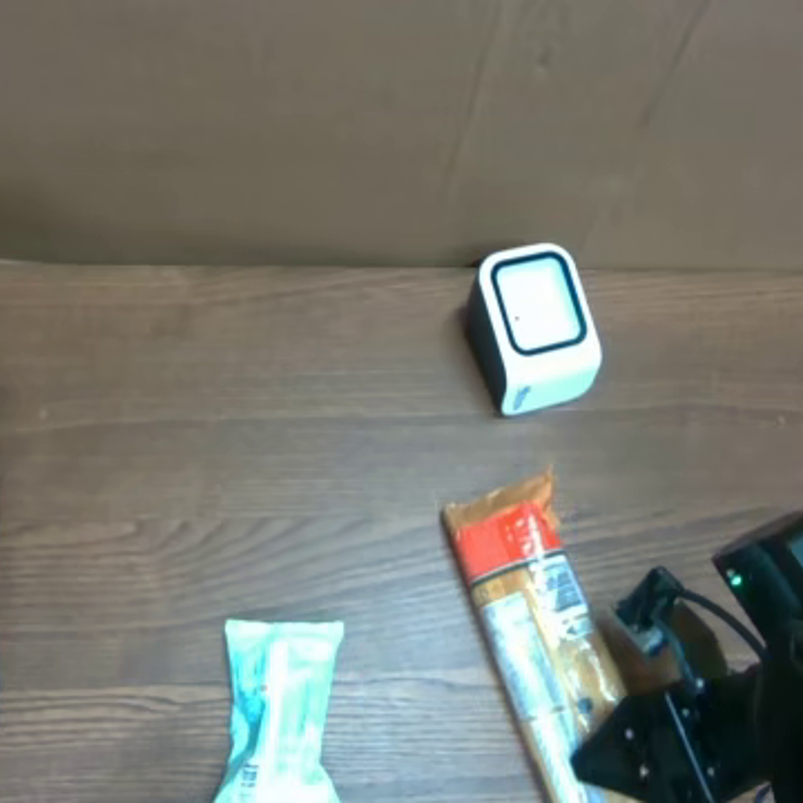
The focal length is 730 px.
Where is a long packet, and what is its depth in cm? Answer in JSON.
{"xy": [554, 661], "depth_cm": 52.3}
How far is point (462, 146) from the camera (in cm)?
59.5
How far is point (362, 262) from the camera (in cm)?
71.1
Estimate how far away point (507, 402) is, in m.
0.622
